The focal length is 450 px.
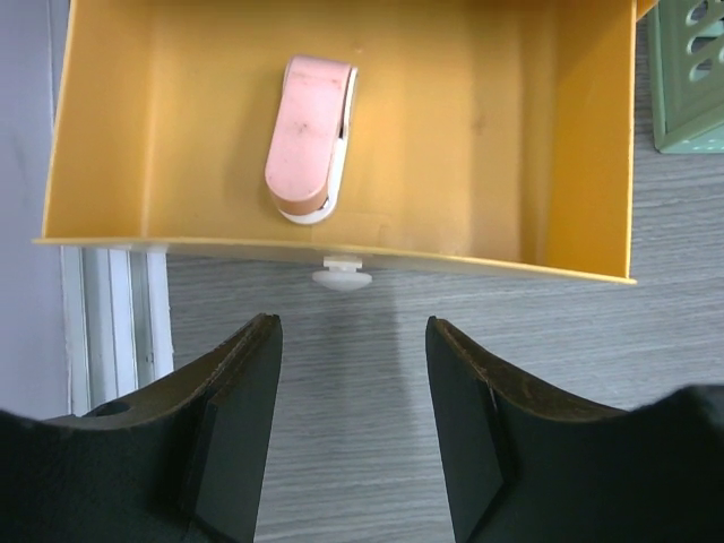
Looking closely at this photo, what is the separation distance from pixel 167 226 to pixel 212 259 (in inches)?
0.96

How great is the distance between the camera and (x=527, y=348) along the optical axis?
0.648ft

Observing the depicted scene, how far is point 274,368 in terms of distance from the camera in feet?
0.45

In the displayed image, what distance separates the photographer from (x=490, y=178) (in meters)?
0.20

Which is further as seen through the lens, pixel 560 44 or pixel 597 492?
pixel 560 44

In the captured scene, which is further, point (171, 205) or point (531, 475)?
point (171, 205)

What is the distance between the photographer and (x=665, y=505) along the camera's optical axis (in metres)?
0.04

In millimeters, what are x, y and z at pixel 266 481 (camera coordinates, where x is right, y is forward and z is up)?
(-42, 191, -89)

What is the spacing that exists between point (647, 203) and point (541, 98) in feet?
0.23

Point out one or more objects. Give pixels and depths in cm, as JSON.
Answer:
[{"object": "yellow drawer", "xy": [508, 123], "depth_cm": 20.4}]

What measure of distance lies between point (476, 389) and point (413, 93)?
157 millimetres

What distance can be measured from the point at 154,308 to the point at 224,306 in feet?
0.10

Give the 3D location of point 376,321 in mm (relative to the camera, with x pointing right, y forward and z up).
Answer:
(6, 196, -21)

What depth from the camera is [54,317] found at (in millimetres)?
215

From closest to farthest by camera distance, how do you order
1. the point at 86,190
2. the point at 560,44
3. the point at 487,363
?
the point at 487,363 < the point at 86,190 < the point at 560,44

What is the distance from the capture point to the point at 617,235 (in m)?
0.15

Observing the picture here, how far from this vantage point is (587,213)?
16.6 centimetres

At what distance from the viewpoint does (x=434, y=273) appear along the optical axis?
7.82 inches
